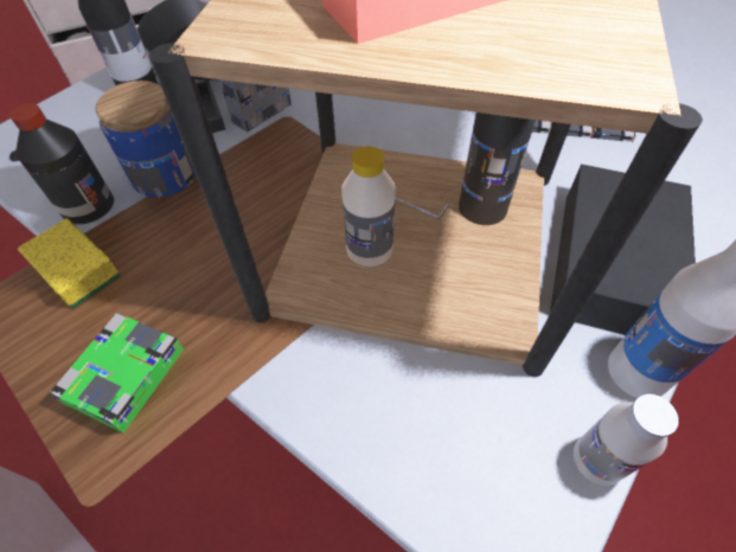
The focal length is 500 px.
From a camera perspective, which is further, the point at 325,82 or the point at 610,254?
the point at 610,254

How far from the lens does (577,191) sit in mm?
570

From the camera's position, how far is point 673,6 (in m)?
0.917

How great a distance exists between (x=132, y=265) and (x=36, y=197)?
19.5 centimetres

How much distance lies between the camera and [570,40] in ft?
0.992

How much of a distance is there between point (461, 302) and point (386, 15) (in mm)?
314

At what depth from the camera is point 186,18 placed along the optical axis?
0.892 meters

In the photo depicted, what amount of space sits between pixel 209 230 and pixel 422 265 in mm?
267

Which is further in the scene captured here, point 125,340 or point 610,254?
point 125,340

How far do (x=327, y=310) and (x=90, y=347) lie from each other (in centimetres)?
23.7

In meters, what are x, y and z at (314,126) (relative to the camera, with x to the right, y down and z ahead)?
(-0.078, -0.219, 0.735)

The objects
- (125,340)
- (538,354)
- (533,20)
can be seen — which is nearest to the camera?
(533,20)

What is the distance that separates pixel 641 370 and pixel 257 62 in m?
0.411

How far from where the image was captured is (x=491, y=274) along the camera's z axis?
55.9cm

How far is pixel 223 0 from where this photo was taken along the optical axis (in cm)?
33.7

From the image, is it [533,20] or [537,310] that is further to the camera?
[537,310]

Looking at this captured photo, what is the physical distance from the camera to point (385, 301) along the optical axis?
54.0 cm

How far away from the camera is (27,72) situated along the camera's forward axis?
7.311ft

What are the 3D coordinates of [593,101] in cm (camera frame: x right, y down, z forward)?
(12.0, -9.3, 26.8)

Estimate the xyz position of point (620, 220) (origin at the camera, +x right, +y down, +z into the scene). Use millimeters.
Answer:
(158, -34, 314)

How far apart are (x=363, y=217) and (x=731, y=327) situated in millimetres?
318

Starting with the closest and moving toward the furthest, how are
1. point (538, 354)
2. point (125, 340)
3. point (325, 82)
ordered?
point (325, 82), point (538, 354), point (125, 340)

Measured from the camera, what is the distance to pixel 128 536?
1.149 metres
